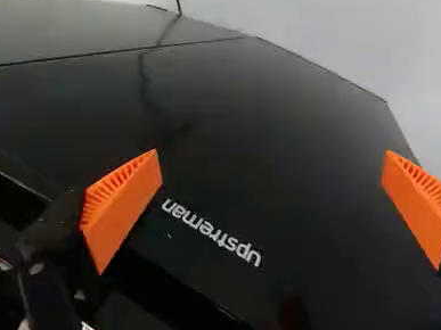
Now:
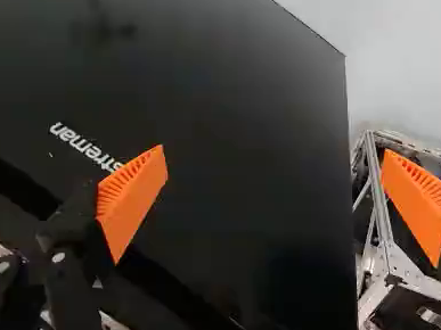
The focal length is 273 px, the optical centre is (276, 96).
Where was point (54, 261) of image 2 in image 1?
on the gripper
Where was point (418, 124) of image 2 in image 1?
out of view
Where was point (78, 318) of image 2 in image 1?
on the gripper
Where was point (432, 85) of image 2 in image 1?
out of view
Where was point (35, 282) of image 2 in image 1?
on the gripper
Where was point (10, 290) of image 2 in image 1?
on the gripper
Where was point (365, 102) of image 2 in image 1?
hidden
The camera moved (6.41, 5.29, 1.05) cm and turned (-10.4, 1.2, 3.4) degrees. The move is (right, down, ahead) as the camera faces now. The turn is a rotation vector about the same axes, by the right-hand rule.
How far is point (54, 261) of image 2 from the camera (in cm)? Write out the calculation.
In image 1: it moves with the camera, so can't triangulate
Estimated depth ≈ 9.9 cm
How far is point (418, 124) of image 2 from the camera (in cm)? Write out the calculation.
In image 1: out of view, so can't triangulate
Estimated depth ≈ 89.2 cm
